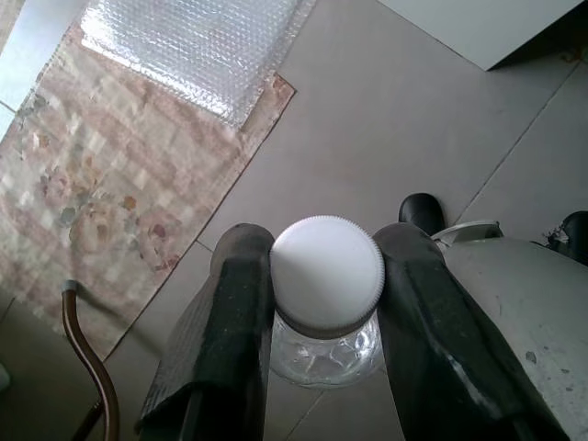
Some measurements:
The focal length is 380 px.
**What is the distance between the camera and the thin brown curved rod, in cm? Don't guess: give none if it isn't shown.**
59.8 cm

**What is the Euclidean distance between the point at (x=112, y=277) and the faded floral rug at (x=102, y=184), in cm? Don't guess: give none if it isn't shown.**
17.4 cm

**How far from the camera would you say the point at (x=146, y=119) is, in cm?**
64.1 cm

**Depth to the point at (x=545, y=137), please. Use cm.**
57.2 cm

